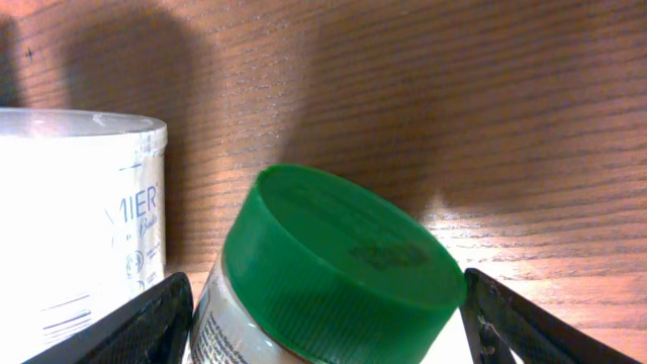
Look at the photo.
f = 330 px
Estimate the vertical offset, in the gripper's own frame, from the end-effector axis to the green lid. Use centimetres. up by 2.2 centimeters
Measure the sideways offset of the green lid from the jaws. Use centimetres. right by 0.6 centimeters
